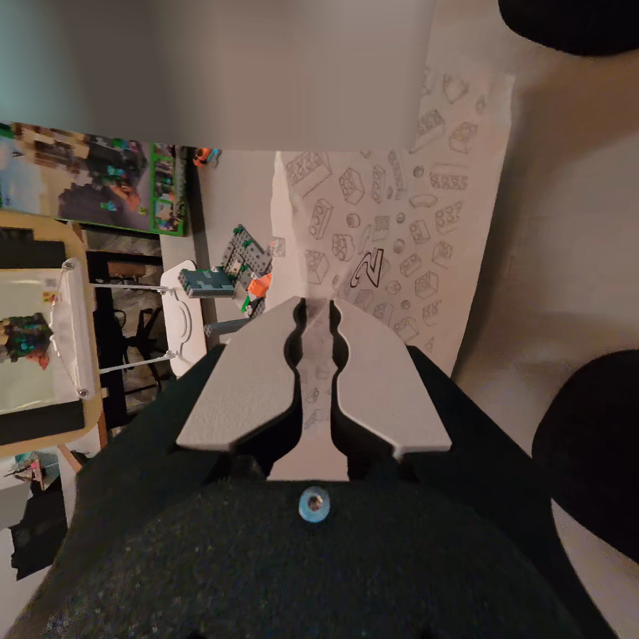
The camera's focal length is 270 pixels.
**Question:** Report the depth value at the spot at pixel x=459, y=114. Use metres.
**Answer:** Maybe 0.183 metres.

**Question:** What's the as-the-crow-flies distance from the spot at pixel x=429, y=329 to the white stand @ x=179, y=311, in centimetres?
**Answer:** That's roughly 49.6 centimetres.

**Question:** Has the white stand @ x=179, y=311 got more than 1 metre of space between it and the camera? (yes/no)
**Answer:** No

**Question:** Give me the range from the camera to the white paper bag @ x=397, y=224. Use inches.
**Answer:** Roughly 7.2 inches.

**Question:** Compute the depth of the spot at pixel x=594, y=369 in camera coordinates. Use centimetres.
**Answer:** The spot at pixel x=594, y=369 sits about 16.9 centimetres away.

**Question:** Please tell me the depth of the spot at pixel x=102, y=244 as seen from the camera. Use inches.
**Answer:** The camera is 127.7 inches from the spot at pixel x=102, y=244.

